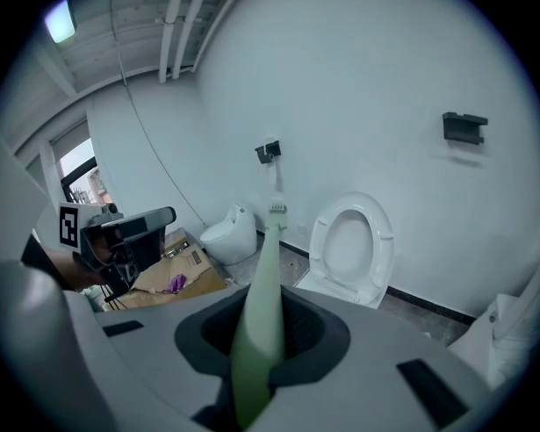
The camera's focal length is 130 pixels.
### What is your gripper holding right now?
It is holding a long, pale green handle.

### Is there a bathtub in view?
No, there is no bathtub in view.

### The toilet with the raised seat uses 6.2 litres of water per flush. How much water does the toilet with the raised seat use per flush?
6.2 litres

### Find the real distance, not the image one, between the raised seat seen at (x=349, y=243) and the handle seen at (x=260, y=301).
56.3 centimeters

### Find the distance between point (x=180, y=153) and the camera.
145.3 centimeters

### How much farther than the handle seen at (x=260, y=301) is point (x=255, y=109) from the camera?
84.5 centimeters

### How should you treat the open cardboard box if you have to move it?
Support it from underneath

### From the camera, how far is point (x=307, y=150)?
80.0 centimeters

